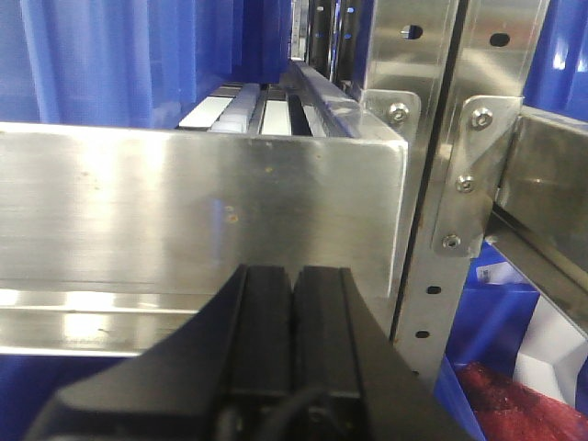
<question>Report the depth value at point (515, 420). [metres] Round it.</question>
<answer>0.80 metres.</answer>
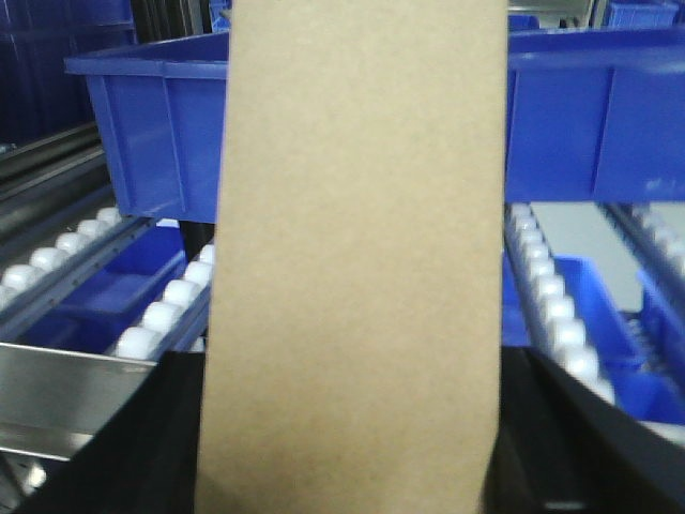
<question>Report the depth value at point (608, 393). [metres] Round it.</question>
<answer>0.35 metres.</answer>
